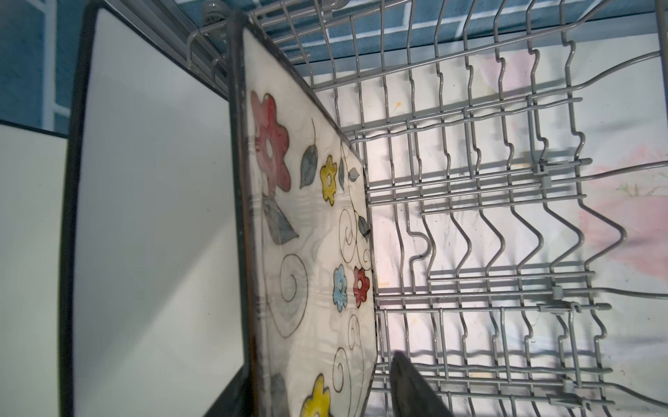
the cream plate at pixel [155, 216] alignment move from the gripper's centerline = 0.09 metres left; 0.03 metres up.
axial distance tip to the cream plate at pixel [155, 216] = 0.05 metres.
